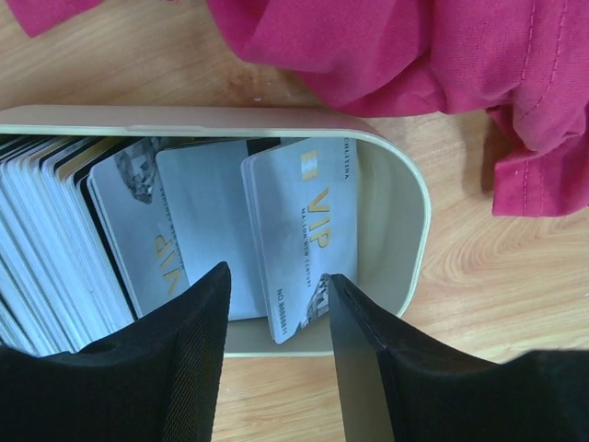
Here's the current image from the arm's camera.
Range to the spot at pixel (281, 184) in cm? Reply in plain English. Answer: It's about 15 cm away.
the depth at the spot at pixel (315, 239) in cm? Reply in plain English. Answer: Approximately 17 cm.
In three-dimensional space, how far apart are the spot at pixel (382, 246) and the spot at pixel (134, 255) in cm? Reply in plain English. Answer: Just about 11 cm.
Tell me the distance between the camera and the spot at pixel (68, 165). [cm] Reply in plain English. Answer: The camera is 12 cm from the spot at pixel (68, 165).
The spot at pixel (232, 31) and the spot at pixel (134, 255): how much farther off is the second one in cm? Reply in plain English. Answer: 2 cm.
